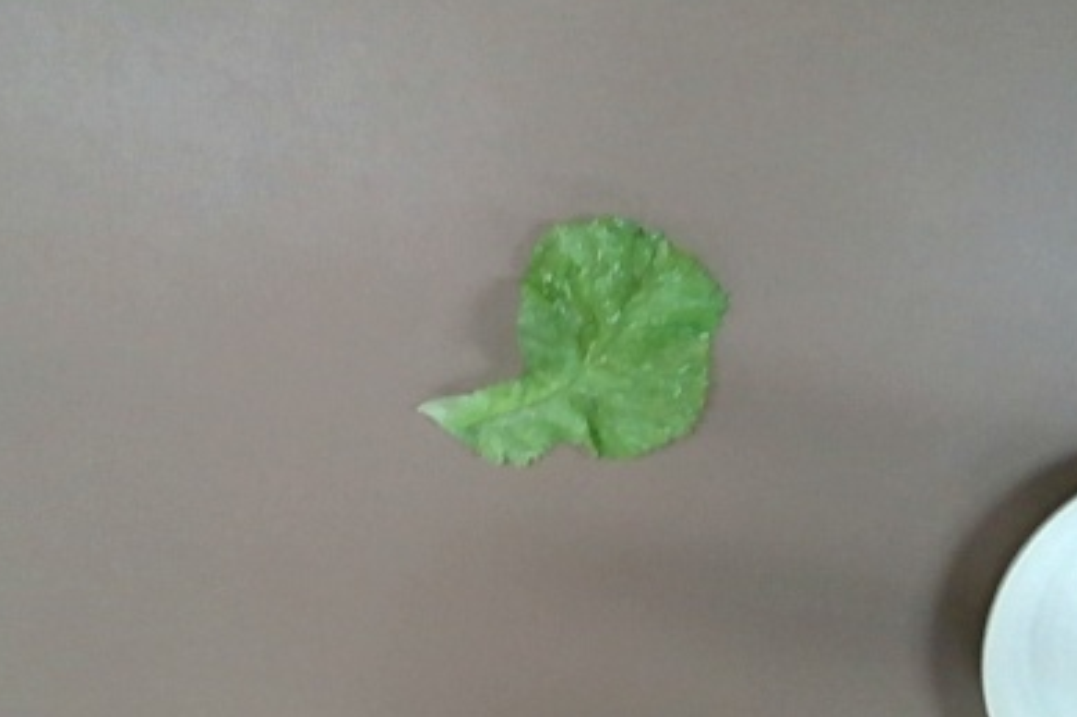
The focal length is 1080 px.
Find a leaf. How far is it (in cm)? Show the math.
Position in the image: (618, 316)
Edge pixels: (523, 464), (677, 248)
Apparent span = sqrt((677 - 523)**2 + (464 - 248)**2) = 265 px
True span ~ 14.3 cm
Depth = focal length * true span / apparent span = 1080 * 14.3 / 265 = 58.3 cm
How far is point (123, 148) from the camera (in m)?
0.58
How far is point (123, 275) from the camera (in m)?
0.60
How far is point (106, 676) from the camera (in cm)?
63.9
